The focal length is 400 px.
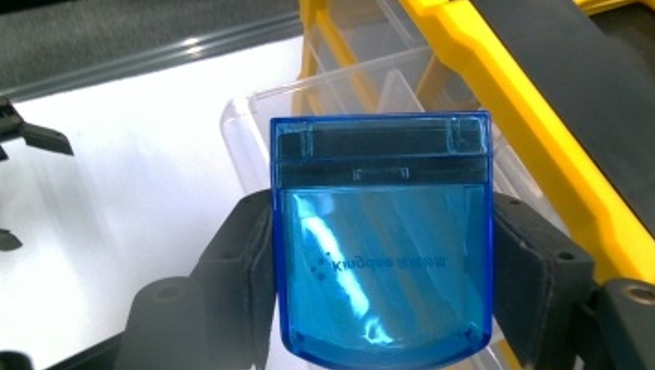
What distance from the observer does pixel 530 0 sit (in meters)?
0.164

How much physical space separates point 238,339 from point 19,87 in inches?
56.20

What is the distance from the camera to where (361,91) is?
17.8 centimetres

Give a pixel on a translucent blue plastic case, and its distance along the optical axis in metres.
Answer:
(379, 251), 0.084 metres

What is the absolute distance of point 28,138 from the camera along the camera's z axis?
0.358 meters

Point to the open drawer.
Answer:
(321, 107)

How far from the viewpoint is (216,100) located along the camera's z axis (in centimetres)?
51.0

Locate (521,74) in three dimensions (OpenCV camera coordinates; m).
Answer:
(0.071, -0.040, 0.145)

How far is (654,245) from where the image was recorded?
11.7 centimetres

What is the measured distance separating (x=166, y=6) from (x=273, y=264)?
1489 mm

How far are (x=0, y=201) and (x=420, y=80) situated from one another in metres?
0.462

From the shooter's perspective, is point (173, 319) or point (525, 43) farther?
point (525, 43)

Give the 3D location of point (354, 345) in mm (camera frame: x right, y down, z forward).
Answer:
(6, 33, 82)

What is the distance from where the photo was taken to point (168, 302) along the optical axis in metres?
0.065

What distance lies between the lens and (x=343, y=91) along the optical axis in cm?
17.4

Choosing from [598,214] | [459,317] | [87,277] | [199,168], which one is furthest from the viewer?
[199,168]

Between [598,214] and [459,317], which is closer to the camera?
[459,317]

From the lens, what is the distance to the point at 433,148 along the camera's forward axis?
0.276 ft

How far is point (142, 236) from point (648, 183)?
0.425 meters
